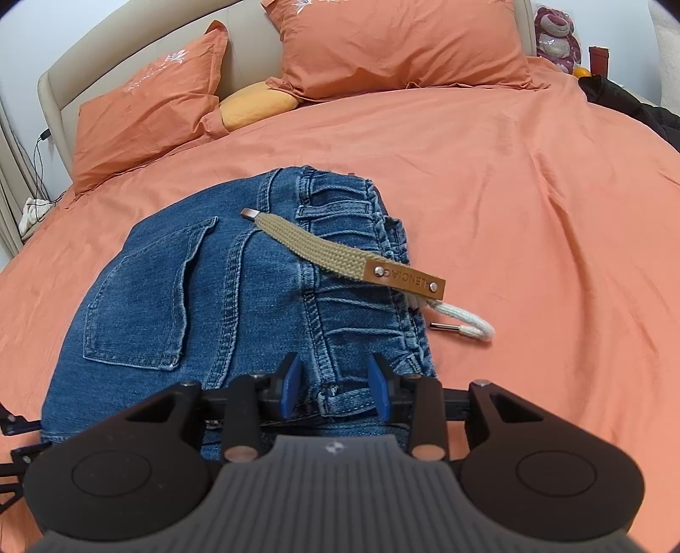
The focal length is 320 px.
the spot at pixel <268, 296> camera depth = 18.9 cm
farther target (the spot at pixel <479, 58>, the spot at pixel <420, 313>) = the spot at pixel <479, 58>
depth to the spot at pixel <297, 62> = 64.6 cm
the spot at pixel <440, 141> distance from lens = 37.6 cm
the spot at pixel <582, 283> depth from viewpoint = 18.1 cm
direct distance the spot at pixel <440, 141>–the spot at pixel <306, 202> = 25.1 cm
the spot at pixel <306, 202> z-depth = 23.8 cm
